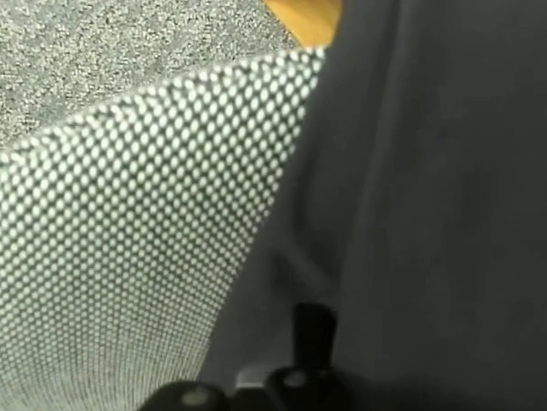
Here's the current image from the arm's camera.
Query: the grey woven-fabric chair at (74, 270) vs point (32, 21), which is further away
Result: In this photo, of the grey woven-fabric chair at (74, 270) and point (32, 21), the more distant one is point (32, 21).
Query: Work out how far point (504, 63) is from the camera's viewpoint.
Result: Point (504, 63) lies at roughly 4.3 inches from the camera.
Query: How much distance lies between point (504, 63) and the grey woven-fabric chair at (74, 270), point to point?
Result: The grey woven-fabric chair at (74, 270) lies at a distance from point (504, 63) of about 4.0 inches.
Query: Tell me the distance from the viewpoint to point (334, 63).
Result: Looking through the camera, point (334, 63) is about 4.8 inches away.
Query: Work out how far point (522, 232) is from the camera's viewpoint.
Result: Point (522, 232) has a depth from the camera of 4.4 inches.
Query: Please compute the straight-line distance between point (337, 346) and point (452, 156).
Result: distance from point (337, 346) to point (452, 156) is roughly 1.7 inches
